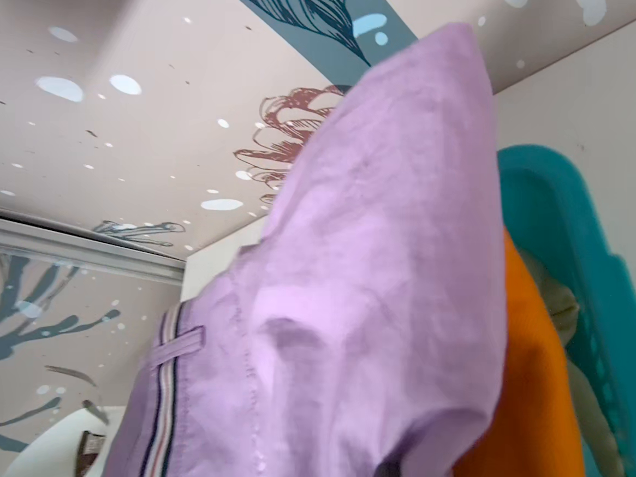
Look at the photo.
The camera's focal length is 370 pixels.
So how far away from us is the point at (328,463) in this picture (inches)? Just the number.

4.0

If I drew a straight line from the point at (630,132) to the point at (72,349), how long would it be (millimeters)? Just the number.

782

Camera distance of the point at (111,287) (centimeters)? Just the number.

72.4

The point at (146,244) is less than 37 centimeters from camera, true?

no

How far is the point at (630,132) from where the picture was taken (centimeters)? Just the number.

20.7

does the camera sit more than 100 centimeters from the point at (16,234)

no

